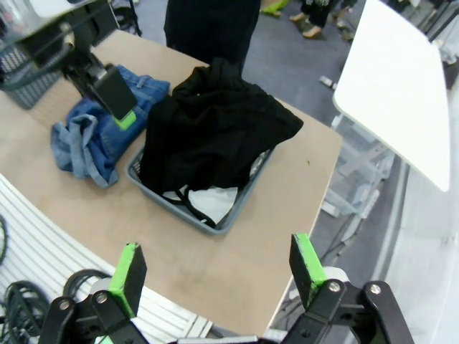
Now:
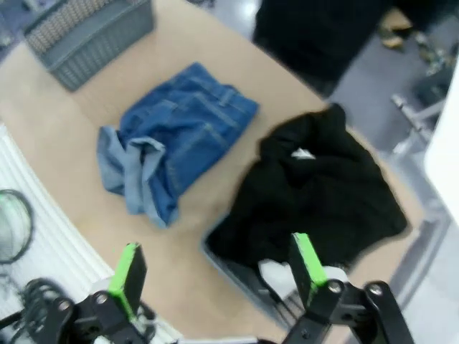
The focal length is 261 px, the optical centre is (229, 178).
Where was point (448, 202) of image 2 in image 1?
[372, 127]
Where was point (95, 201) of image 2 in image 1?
[53, 182]
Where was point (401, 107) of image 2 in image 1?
[332, 86]
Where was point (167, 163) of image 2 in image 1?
[101, 134]
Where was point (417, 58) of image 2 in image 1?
[339, 41]
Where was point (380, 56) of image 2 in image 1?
[302, 47]
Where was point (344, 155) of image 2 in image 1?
[233, 89]
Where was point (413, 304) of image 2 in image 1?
[399, 259]
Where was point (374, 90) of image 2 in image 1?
[302, 78]
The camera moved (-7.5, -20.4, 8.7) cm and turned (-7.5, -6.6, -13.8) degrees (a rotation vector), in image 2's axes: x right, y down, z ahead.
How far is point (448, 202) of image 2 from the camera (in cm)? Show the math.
Match in image 1: (372, 127)
Lens distortion: too large to triangulate
Estimated depth ≈ 58.2 cm
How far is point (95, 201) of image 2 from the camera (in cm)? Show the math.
Match in image 1: (53, 182)
Lens distortion: too large to triangulate
Estimated depth ≈ 48.8 cm
